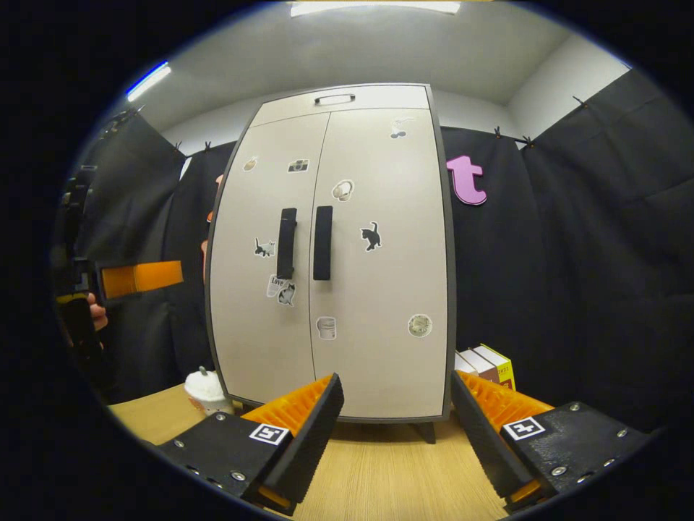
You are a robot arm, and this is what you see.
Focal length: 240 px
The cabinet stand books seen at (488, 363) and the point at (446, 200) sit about 15.9 in from each other.
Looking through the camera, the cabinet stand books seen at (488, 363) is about 14.8 in away.
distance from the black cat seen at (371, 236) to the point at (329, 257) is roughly 3.6 in
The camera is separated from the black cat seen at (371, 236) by 16.9 in.
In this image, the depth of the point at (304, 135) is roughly 19.7 in.
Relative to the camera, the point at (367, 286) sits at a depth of 16.4 in.
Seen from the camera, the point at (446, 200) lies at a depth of 16.4 in.
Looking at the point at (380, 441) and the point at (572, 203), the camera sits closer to the point at (380, 441).
